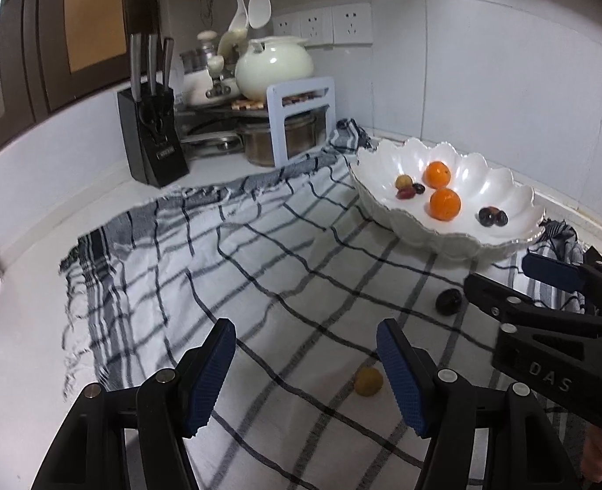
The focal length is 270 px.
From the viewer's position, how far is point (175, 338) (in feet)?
0.748

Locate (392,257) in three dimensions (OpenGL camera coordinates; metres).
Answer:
(0.105, -0.014, -0.297)

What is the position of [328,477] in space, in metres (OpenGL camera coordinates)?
(0.018, -0.157, -0.133)

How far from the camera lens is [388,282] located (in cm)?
27.1

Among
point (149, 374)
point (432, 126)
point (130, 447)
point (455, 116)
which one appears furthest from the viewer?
point (432, 126)

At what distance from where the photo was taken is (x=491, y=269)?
266 millimetres

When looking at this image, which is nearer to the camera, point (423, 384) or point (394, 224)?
point (423, 384)

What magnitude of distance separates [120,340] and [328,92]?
0.532 meters

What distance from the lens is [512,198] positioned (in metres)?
0.317

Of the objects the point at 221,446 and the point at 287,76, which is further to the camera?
the point at 287,76

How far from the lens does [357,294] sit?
262mm

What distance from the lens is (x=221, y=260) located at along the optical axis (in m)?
0.313

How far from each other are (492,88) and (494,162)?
0.443ft

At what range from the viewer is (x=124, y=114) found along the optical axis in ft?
1.381

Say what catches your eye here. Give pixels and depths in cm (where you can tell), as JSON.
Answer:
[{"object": "checked cloth", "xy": [230, 262], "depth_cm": 31.0}, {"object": "counter", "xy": [14, 350]}, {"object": "cream pot", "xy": [273, 66], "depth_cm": 40.6}, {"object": "knife block", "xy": [150, 135], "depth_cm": 44.4}, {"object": "small yellow fruit", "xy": [368, 381], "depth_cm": 17.4}]

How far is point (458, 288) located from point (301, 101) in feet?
1.298

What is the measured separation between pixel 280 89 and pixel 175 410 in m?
0.432

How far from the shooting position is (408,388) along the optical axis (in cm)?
7.3
